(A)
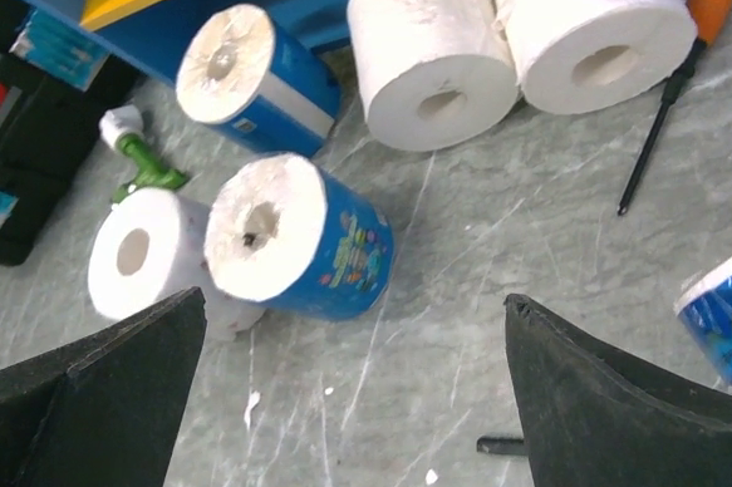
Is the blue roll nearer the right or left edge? left
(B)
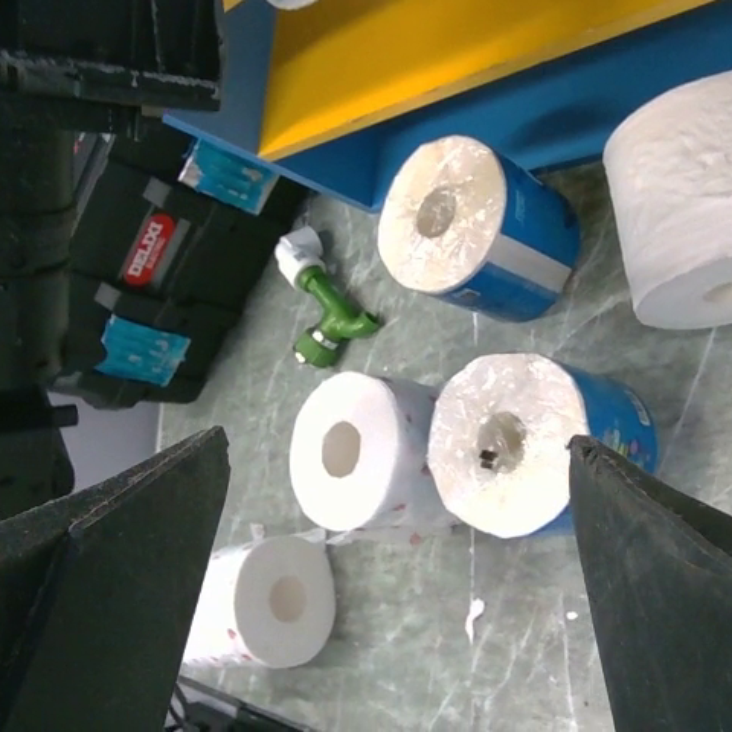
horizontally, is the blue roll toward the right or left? right
